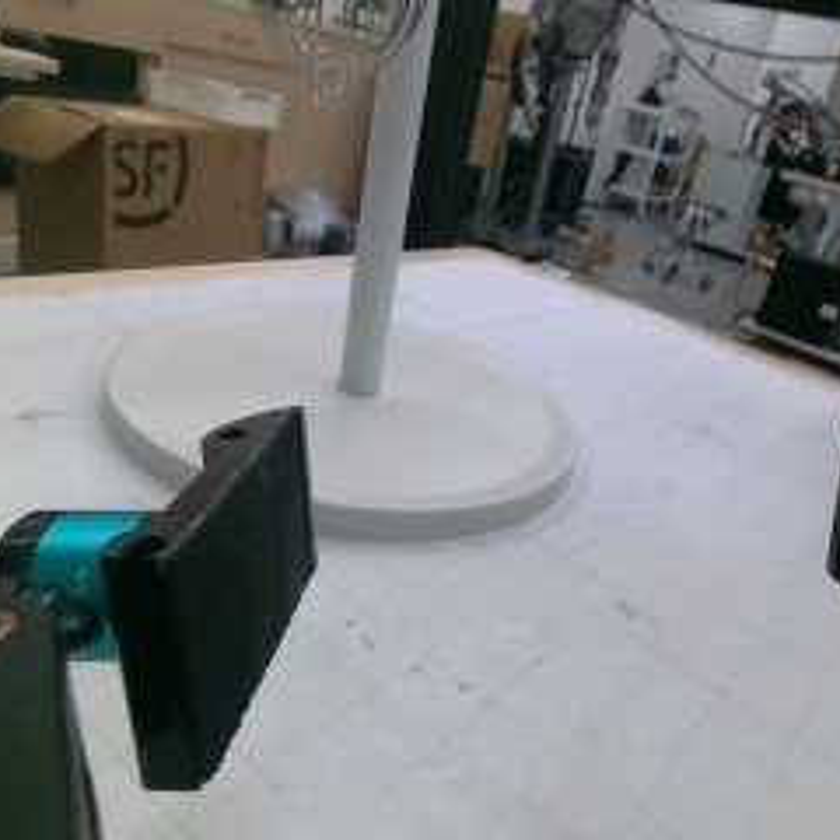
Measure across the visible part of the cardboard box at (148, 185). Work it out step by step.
Real size: about 55.2 cm
Endpoints: (19, 185), (260, 185)
Apparent size = 260 - 19 = 241 px
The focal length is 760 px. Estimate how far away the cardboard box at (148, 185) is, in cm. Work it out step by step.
Depth = focal length * real size / apparent size = 760 * 55.2 / 241 = 174.1 cm
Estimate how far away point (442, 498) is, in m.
0.278
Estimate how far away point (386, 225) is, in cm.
31.5
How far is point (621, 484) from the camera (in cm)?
34.9
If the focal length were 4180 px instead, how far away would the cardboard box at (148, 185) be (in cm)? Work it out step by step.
Depth = focal length * real size / apparent size = 4180 * 55.2 / 241 = 957.4 cm
